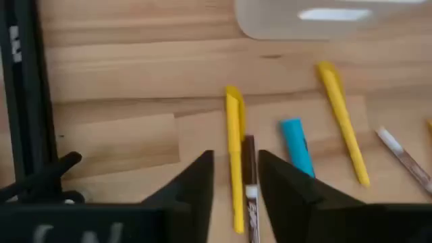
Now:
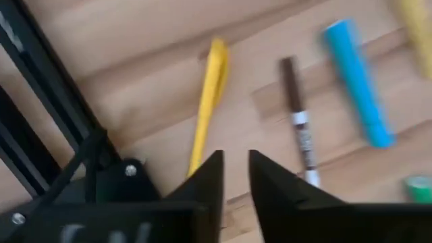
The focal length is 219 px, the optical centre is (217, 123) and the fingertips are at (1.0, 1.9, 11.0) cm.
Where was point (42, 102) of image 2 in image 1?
[10, 118]
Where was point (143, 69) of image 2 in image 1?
[120, 111]
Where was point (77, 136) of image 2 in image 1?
[27, 163]
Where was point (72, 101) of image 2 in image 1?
[41, 126]
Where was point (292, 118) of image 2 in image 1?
[245, 189]
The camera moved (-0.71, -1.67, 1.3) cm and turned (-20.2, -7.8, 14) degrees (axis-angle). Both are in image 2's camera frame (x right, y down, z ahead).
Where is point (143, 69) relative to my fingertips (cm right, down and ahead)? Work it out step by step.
In image 1: (120, 111)
Lens distortion: small, but there's too little parallax to triangulate reliably
Estimated depth ~ 17.7 cm
Right of the camera = (x - centre x) * depth / focal length = (143 - 217) * 17.7 / 219 = -6.0 cm
Down from the camera = (y - centre y) * depth / focal length = (69 - 123) * 17.7 / 219 = -4.4 cm
From the fingertips = (right, down, depth) - fingertips = (-6.0, -4.4, 17.7) - (1.0, 1.9, 11.0) = (-7.0, -6.3, 6.7) cm
Would closing now pinch that exact spot? no
